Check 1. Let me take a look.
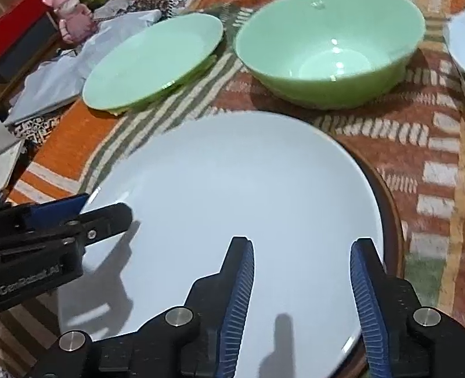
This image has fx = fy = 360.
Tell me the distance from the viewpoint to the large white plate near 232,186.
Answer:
21.8 cm
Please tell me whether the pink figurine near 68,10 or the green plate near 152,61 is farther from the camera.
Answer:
the pink figurine
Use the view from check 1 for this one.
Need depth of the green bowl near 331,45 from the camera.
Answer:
29.5 cm
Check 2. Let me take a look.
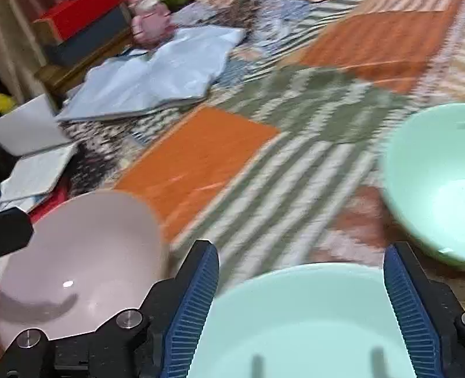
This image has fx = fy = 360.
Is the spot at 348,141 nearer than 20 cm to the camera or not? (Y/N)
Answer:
N
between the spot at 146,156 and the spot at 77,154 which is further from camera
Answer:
the spot at 77,154
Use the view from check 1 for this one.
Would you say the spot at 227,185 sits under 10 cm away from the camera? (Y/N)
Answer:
N
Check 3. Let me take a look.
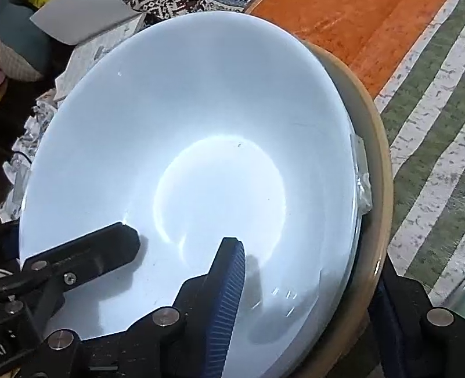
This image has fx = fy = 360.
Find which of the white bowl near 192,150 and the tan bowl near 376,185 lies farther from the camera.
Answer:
the white bowl
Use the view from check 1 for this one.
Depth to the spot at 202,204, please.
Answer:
22.1 cm
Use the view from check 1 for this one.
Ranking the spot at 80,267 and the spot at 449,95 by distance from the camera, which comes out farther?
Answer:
the spot at 449,95
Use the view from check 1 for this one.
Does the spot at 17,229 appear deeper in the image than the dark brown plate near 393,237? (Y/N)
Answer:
Y
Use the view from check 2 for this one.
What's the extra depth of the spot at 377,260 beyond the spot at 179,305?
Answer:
13.1 cm
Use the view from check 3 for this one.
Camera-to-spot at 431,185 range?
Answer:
12.3 cm
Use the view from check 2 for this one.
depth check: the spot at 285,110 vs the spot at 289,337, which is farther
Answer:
the spot at 285,110
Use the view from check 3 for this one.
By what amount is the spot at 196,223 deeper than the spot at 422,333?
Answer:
8.9 cm
